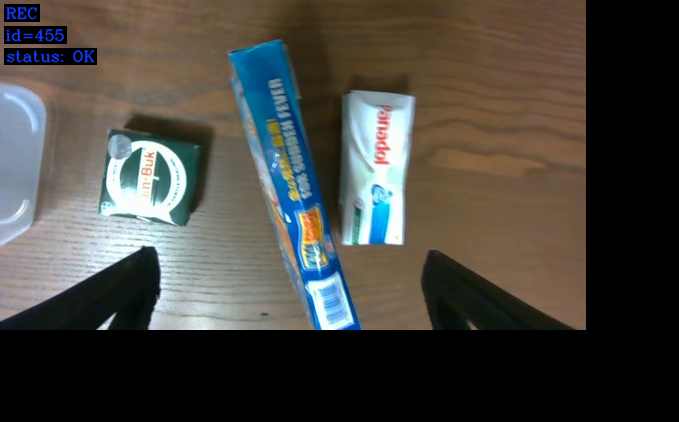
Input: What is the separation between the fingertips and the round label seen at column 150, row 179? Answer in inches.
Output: 6.2
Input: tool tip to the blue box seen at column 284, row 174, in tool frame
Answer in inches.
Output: left 0.1, then up 0.3, then forward 2.2
